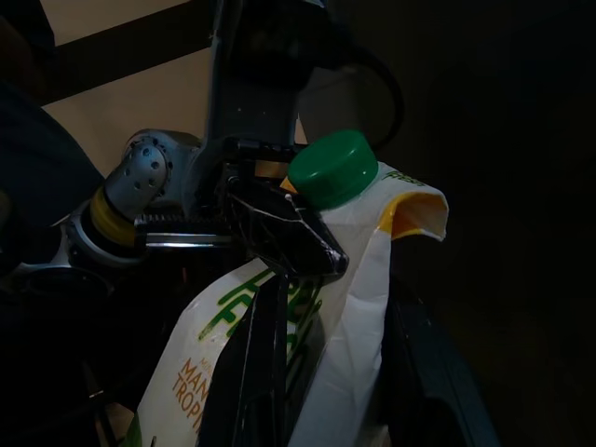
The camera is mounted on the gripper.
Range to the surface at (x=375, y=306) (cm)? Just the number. 8.2
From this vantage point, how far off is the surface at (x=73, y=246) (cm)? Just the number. 28.6
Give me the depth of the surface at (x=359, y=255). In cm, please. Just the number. 8.8
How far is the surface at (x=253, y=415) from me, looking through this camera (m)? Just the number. 0.067
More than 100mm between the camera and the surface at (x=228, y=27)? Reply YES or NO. YES.
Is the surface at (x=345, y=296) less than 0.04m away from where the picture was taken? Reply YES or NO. NO.
